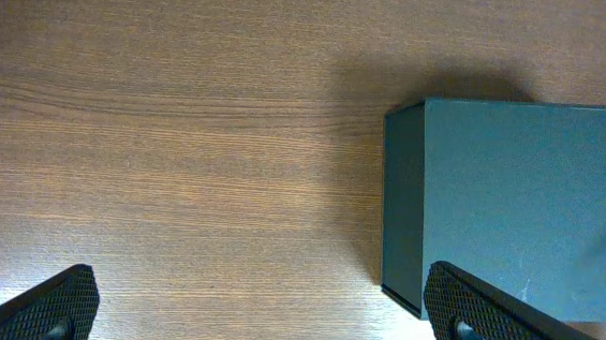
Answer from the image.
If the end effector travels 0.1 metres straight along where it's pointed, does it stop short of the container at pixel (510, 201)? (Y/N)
Y.
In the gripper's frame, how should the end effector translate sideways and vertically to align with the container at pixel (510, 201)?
Right: 206 millimetres; down: 88 millimetres.
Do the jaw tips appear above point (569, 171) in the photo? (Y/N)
N.
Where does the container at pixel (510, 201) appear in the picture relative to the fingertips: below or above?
Above.
